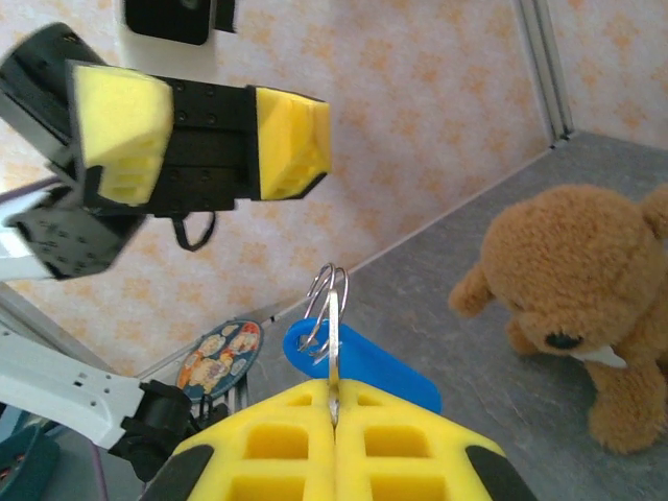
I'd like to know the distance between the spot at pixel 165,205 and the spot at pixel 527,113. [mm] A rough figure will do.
approximately 741 mm

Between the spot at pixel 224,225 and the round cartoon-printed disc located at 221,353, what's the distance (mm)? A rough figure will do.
approximately 228 mm

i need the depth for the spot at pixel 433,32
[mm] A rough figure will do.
approximately 657 mm

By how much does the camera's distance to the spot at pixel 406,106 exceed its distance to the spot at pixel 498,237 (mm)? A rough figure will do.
approximately 399 mm

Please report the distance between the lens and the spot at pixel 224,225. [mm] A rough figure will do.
approximately 726 mm

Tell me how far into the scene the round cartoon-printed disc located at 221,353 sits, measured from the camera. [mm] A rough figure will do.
approximately 729 mm

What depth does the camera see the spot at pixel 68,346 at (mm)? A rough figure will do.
approximately 733 mm

